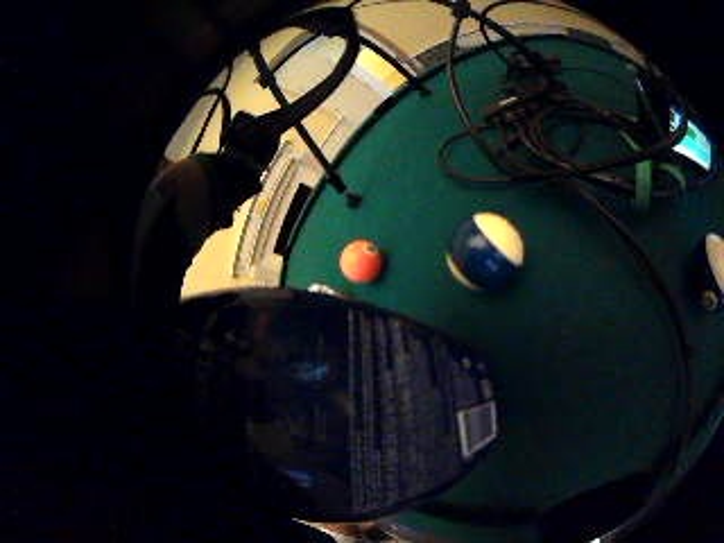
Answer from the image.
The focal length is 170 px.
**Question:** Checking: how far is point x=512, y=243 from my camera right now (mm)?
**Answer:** Approx. 96 millimeters.

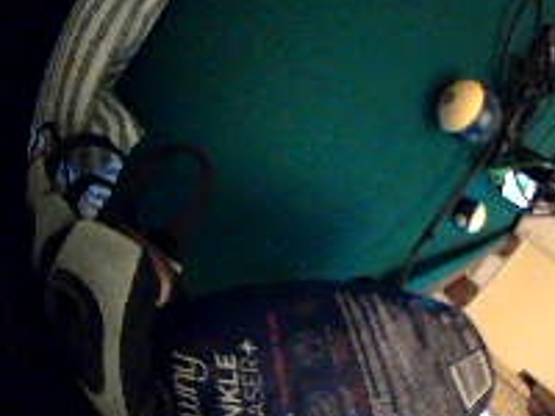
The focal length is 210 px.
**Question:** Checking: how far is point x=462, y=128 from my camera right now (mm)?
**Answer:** Approx. 106 millimeters.

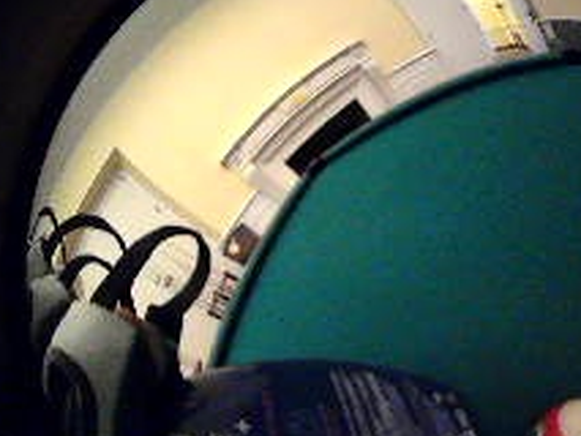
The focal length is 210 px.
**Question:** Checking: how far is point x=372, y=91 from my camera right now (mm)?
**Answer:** Approx. 2204 millimeters.

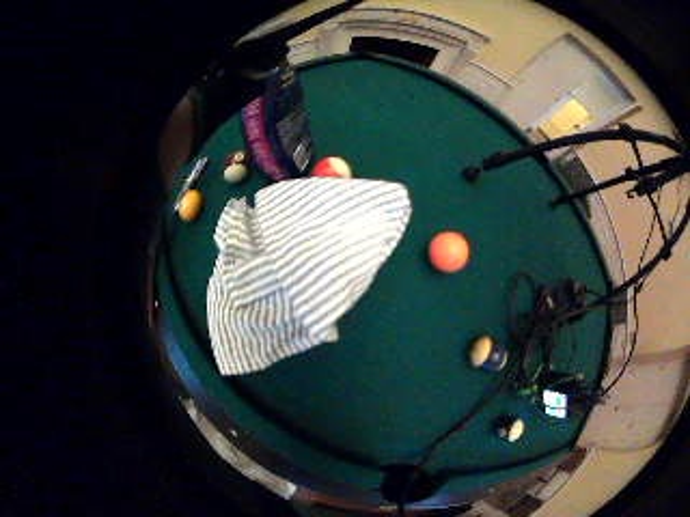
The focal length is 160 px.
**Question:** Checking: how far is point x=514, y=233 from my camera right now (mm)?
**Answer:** Approx. 302 millimeters.

